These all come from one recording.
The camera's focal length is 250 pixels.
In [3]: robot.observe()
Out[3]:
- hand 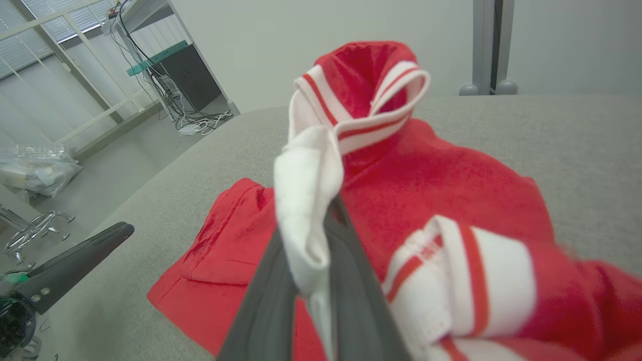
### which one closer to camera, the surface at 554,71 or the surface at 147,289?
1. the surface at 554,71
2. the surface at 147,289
2

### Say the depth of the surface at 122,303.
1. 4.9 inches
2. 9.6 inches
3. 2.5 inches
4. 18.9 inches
2

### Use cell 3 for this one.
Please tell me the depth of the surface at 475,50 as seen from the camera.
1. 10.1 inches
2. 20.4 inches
2

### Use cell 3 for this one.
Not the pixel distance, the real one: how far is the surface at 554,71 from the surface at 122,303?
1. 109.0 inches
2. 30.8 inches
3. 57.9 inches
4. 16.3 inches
2

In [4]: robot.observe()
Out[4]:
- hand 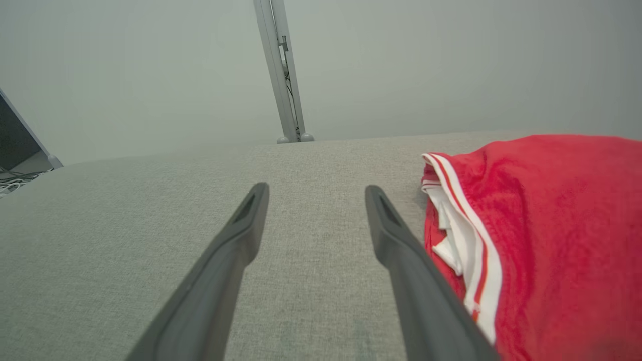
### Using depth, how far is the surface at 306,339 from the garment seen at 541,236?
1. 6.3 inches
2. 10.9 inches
1

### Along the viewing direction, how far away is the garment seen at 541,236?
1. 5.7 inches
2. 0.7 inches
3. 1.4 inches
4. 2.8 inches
1

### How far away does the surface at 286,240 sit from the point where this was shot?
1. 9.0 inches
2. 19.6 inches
1

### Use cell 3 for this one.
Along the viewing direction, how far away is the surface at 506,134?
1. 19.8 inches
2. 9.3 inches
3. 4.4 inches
2

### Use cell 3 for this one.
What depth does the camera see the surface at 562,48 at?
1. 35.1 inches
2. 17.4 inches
2

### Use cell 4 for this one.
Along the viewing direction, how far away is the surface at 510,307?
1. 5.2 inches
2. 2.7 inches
1

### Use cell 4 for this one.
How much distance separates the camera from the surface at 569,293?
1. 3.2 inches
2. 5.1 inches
2

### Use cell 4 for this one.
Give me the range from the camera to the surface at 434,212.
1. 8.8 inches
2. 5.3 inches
1

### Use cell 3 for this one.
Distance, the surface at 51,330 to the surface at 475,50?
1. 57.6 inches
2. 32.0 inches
2

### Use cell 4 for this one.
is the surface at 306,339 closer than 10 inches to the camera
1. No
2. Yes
2

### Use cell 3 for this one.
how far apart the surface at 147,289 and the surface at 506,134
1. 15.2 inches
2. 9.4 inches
1

